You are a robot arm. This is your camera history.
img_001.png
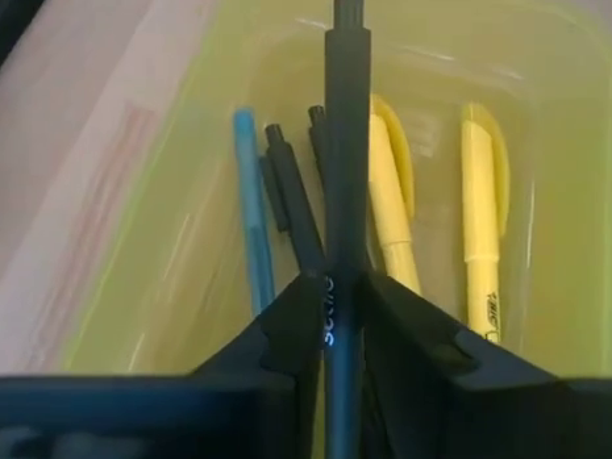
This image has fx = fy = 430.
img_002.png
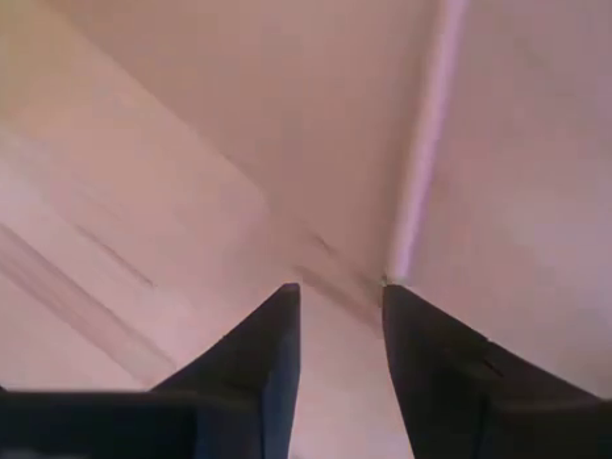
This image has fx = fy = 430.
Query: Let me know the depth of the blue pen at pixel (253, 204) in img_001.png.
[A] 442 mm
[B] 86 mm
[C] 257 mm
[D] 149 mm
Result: D
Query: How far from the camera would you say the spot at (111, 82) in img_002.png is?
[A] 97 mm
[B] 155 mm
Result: B
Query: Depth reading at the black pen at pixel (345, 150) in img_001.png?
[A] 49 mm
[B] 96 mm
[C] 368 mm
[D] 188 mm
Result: B
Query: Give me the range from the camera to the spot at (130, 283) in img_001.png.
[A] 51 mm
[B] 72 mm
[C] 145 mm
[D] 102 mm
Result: C
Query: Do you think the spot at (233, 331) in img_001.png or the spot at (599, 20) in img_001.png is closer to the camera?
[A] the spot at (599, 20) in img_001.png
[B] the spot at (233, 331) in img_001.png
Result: B
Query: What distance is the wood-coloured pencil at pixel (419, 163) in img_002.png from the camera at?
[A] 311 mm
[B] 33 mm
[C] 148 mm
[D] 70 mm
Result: C
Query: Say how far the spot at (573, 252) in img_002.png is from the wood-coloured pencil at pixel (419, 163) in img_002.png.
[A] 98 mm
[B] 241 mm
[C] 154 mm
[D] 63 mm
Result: D
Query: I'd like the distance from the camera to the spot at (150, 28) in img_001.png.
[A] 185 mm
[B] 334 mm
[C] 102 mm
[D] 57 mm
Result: A
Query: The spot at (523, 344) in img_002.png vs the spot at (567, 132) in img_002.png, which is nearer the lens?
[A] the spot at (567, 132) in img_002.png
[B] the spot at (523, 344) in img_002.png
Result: A
